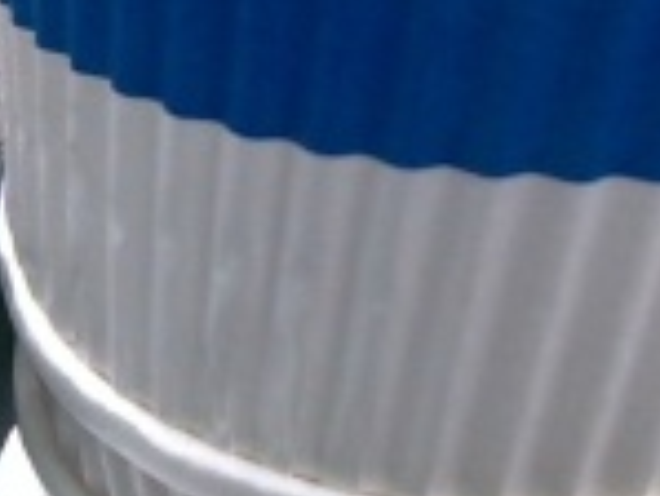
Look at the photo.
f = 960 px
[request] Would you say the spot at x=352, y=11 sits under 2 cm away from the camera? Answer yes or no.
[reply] No
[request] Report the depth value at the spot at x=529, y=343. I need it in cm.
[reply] About 4.6 cm
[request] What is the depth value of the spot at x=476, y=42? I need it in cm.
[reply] About 4.0 cm
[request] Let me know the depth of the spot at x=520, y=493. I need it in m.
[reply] About 0.050 m
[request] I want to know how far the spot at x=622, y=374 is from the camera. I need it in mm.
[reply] About 47 mm
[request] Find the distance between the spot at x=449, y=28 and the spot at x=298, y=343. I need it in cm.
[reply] About 1.7 cm
